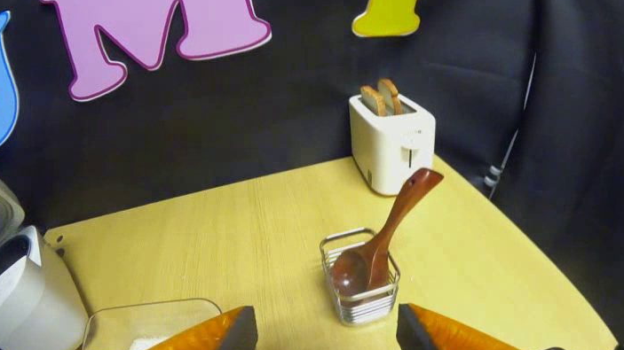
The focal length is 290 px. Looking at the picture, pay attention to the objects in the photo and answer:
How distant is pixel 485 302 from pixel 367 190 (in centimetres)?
33.7

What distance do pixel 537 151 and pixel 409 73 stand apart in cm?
37.7

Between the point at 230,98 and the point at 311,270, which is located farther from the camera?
the point at 230,98

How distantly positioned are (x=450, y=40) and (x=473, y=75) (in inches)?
4.36

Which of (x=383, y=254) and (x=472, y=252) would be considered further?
(x=472, y=252)

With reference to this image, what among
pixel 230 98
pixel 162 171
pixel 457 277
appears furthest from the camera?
pixel 162 171

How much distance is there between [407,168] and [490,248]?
0.215 meters

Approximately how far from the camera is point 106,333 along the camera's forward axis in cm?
31.1

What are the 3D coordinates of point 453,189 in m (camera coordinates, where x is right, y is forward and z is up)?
(0.283, 0.528, -0.029)

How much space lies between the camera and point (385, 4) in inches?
17.22

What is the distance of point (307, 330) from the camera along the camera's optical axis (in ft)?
1.058

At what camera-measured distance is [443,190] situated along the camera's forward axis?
53.0 cm

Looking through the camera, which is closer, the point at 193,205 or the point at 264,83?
the point at 264,83

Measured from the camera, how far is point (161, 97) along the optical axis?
0.434 metres

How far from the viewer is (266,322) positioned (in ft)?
1.112

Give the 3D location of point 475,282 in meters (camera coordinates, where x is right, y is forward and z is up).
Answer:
(0.238, 0.341, -0.173)

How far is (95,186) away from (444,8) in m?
0.872

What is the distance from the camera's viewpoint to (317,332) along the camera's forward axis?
1.043 ft

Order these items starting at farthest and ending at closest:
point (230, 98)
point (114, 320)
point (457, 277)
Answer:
point (230, 98), point (457, 277), point (114, 320)

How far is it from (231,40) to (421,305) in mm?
523

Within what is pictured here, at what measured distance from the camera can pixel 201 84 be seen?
1.468 feet

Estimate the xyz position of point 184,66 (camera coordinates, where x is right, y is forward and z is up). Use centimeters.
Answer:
(-20.7, 40.5, 20.4)

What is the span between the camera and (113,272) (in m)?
0.439
